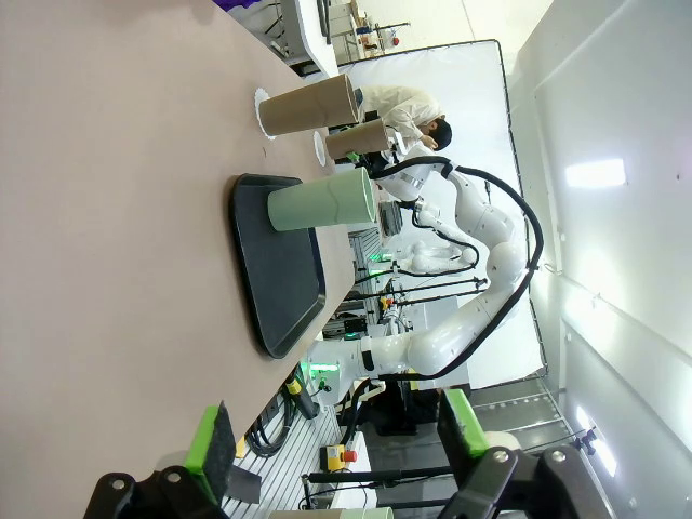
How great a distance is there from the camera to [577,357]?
3585 millimetres

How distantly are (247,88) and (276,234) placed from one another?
25.7cm

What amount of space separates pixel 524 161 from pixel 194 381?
4.369 meters

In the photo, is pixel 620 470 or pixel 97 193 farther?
pixel 620 470

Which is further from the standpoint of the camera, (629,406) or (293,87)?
(629,406)

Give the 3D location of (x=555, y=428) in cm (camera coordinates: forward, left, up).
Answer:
(337.3, -220.1, -166.1)

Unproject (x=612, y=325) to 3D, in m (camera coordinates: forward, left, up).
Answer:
(2.937, -2.465, -0.537)

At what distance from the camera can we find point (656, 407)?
2240 millimetres

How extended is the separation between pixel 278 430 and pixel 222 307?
51.6cm

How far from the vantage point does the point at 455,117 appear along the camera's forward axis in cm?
327.5

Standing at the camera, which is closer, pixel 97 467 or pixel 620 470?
pixel 97 467

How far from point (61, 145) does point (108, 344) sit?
150 mm

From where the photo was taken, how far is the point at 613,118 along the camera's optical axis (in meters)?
2.525

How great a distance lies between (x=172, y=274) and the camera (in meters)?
0.349

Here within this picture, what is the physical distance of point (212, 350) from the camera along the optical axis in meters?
0.396

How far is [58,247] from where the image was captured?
0.217m

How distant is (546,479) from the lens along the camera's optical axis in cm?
8.4

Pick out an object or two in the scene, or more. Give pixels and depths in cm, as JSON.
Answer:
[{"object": "beige table", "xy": [109, 215], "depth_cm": 27.3}]
